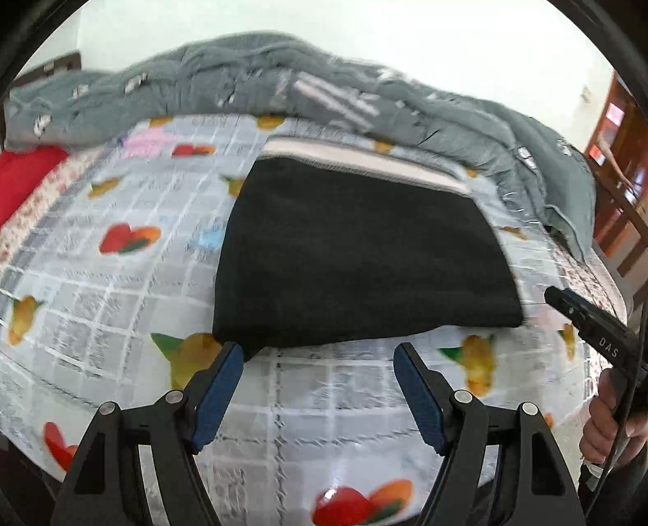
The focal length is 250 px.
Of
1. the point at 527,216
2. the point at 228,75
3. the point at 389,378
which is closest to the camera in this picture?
the point at 389,378

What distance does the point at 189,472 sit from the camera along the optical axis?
0.127 ft

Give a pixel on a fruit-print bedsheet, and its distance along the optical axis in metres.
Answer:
(117, 291), 0.173 metres

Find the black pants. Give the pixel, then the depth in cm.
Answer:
(359,250), 21.8 cm

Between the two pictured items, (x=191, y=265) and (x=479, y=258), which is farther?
(x=479, y=258)

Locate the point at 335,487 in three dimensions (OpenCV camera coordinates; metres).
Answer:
(0.009, 0.150, 0.120)

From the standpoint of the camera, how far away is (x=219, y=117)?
0.433 meters

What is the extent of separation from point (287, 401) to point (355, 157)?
29.4 centimetres

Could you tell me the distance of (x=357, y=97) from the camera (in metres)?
0.427

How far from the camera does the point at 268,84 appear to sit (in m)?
0.407

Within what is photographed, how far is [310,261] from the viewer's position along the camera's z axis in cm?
19.9

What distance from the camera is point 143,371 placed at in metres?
0.138

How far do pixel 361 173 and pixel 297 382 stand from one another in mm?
244

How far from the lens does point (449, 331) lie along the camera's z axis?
21.7 cm

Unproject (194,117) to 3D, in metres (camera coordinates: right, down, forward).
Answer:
(-0.269, -0.315, 0.422)

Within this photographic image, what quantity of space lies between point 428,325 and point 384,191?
0.164m

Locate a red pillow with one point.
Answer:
(19,180)

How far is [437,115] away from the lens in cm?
44.8

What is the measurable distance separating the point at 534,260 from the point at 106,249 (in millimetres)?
641

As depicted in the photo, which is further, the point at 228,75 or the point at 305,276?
the point at 228,75
